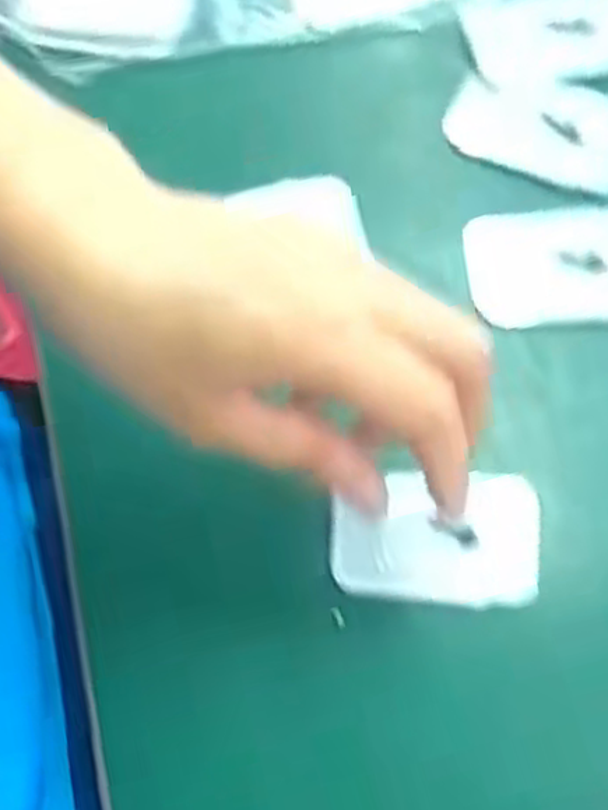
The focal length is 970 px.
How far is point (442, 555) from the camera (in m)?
0.33
